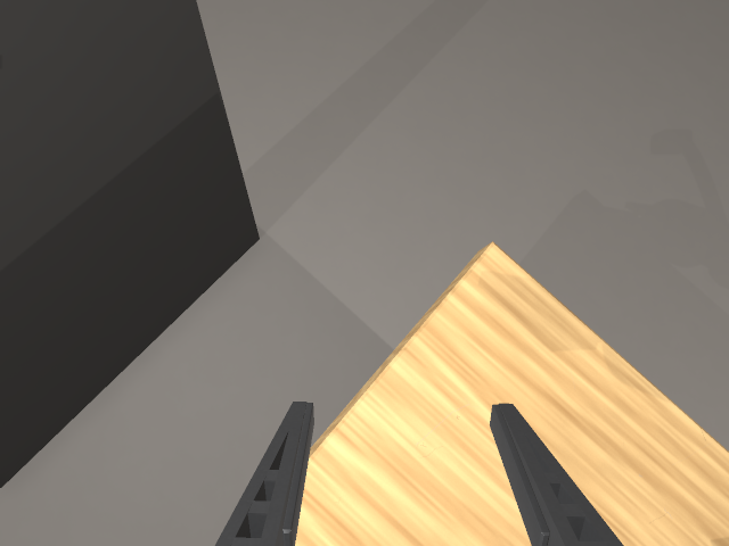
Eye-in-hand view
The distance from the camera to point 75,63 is thirty-three centimetres.
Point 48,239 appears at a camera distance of forty-four centimetres.
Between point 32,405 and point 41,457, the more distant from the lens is point 41,457.
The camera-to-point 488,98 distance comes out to one hundred twenty centimetres.
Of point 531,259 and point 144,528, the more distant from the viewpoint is point 531,259.
